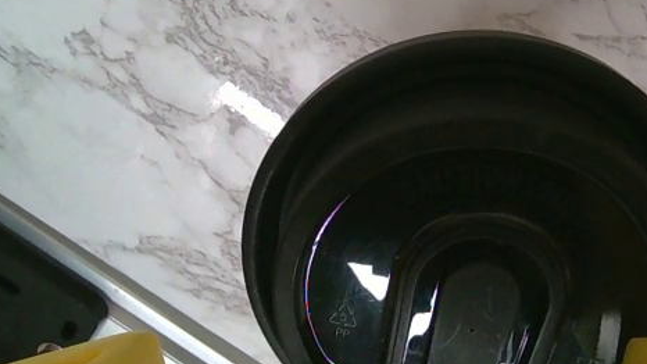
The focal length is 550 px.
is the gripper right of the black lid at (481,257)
No
